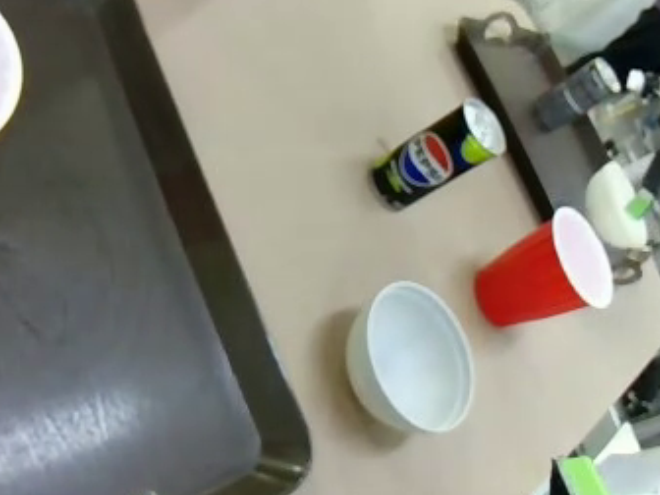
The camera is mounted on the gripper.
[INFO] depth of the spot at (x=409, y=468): 59.2 centimetres
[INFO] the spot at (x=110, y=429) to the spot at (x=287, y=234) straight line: 24.1 centimetres
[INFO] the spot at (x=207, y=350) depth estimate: 44.9 centimetres
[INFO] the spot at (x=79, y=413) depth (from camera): 36.8 centimetres
